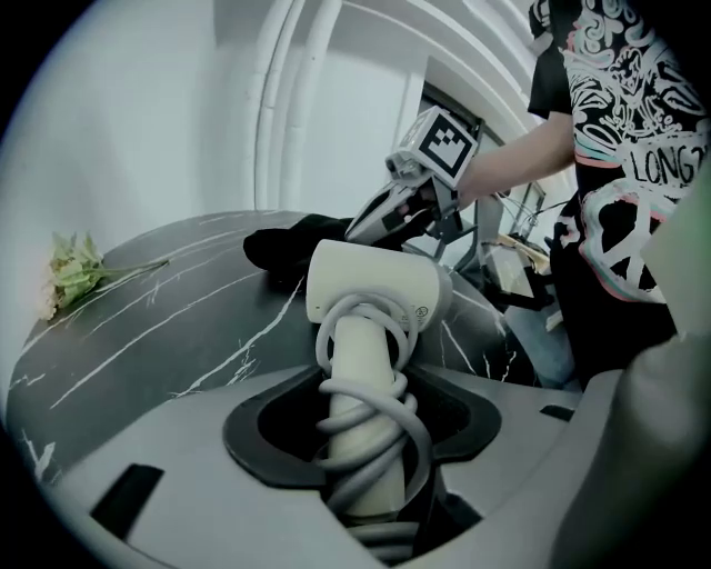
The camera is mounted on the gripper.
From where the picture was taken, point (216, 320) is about 12.5 cm away.
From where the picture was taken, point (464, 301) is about 22.8 cm away.
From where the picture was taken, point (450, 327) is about 17.6 cm away.
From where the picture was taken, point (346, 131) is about 67.4 cm away.
